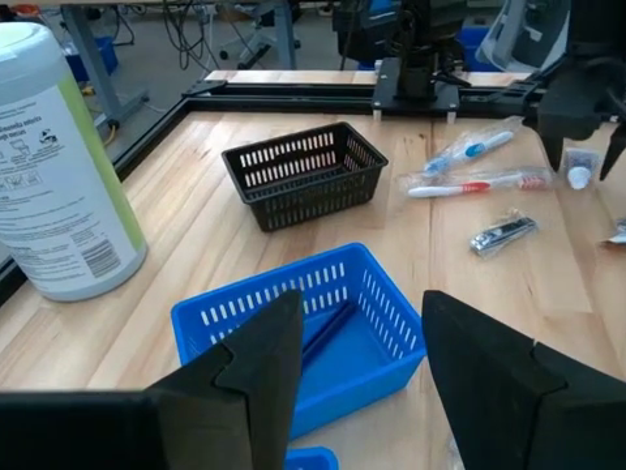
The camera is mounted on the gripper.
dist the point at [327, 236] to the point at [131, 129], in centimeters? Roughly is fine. Approx. 258 cm.
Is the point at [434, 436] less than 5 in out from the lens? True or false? False.
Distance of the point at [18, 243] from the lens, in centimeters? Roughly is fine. Approx. 35 cm.
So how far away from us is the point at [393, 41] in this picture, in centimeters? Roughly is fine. Approx. 59 cm.
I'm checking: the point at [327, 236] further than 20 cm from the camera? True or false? True.
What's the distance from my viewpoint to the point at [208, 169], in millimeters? Approx. 563 mm.
